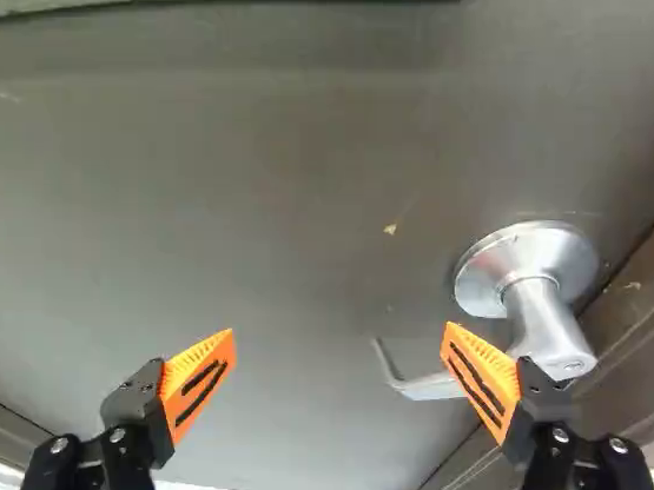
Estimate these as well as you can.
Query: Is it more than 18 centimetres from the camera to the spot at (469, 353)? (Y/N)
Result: N.
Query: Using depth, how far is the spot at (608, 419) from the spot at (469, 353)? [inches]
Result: 5.9
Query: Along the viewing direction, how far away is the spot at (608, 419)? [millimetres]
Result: 180
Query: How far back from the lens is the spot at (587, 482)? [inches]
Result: 3.5
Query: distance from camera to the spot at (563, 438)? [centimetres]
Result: 9.3
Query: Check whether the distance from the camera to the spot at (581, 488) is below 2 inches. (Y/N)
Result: N.
